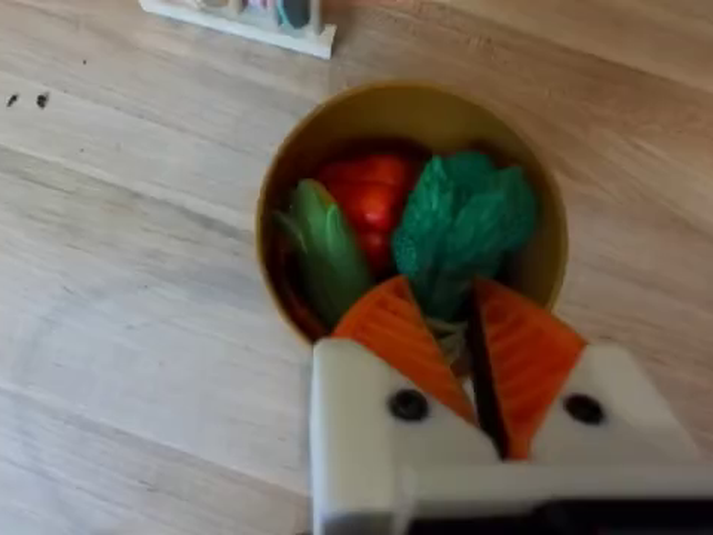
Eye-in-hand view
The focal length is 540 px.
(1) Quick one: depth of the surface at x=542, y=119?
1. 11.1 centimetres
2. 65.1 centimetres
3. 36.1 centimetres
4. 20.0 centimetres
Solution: 3.
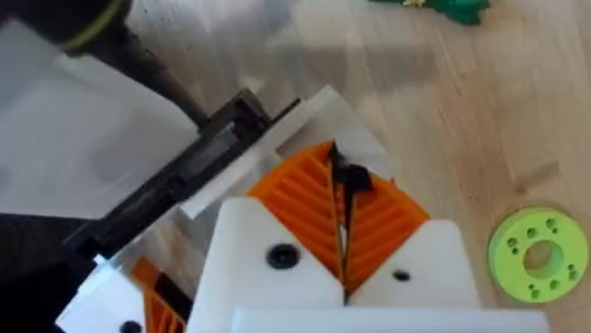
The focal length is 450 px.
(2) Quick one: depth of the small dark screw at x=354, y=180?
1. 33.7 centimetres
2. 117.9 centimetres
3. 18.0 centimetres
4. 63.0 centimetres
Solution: 3.
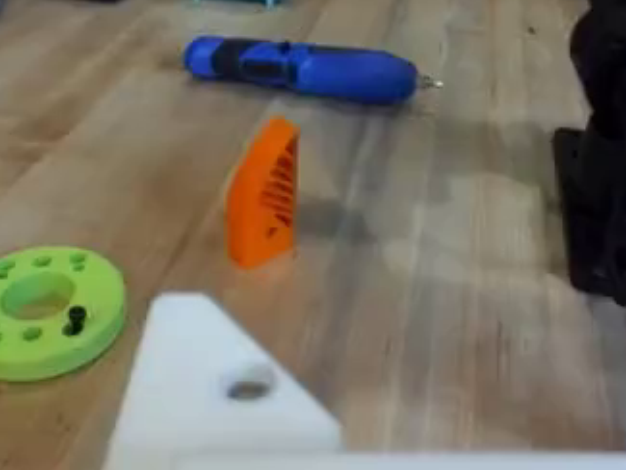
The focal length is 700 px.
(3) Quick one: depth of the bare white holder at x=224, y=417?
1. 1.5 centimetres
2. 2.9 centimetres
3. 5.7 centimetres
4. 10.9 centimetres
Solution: 4.
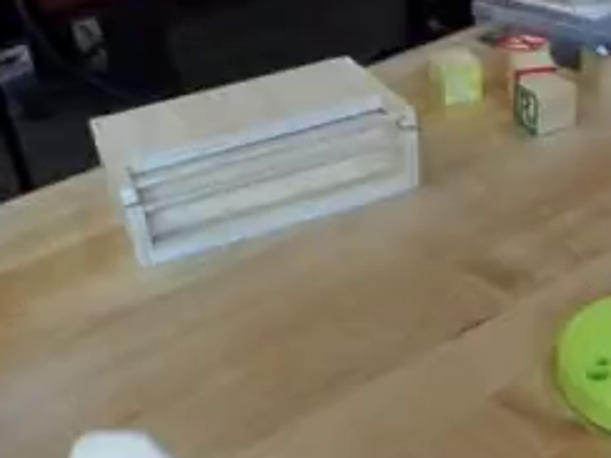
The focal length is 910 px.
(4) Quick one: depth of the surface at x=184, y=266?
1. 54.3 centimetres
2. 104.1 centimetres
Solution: 1.
